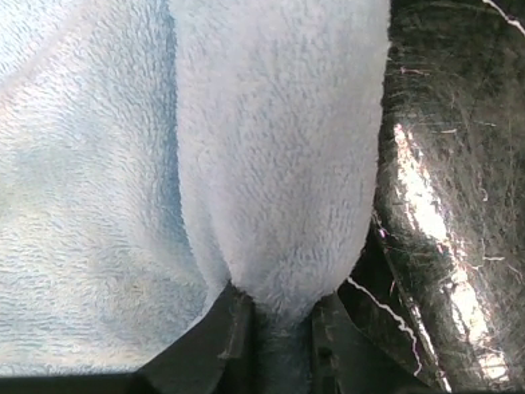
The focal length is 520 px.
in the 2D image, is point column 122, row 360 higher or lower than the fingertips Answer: In the 2D image, point column 122, row 360 appears lower than the fingertips.
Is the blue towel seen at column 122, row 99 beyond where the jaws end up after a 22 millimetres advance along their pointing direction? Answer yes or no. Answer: yes
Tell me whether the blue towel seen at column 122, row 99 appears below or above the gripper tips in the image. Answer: The blue towel seen at column 122, row 99 appears above the gripper tips in the image.
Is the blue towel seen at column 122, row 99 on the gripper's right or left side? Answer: Looks like left.
